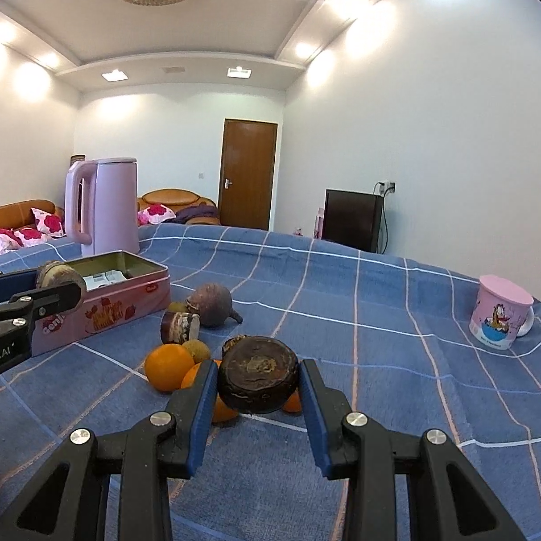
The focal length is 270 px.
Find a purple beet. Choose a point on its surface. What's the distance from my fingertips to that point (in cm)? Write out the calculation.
Where the fingertips would meet: pixel (257, 370), depth ≈ 12.9 cm
Purple beet: pixel (211, 301), depth ≈ 27.6 cm
Forward = object depth - fingertip depth = 27.6 - 12.9 = 14.7 cm
Right of the fingertips ≈ -4.5 cm
Down from the fingertips ≈ -3.0 cm
Total distance = √(forward² + right² + down²) = √(14.7² + (-4.5)² + (-3.0)²) = 15.7 cm
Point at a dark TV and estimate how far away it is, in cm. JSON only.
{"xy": [353, 214], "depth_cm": 175.6}
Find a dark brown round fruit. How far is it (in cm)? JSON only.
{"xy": [258, 373], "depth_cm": 10.9}
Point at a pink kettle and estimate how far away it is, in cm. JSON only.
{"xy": [102, 198], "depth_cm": 45.4}
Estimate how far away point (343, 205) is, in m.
1.873
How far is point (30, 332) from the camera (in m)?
0.098
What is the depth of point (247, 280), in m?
0.440
